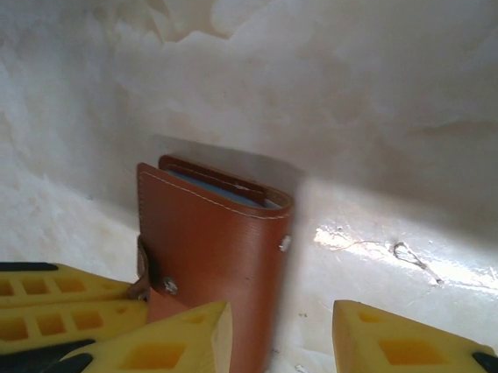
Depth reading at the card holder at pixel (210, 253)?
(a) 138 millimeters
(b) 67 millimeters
(a) 138 millimeters

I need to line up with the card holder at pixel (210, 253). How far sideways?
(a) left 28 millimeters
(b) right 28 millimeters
(a) left 28 millimeters

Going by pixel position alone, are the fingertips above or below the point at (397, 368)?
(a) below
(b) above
(b) above

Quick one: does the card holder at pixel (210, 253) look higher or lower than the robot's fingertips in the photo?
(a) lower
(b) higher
(b) higher

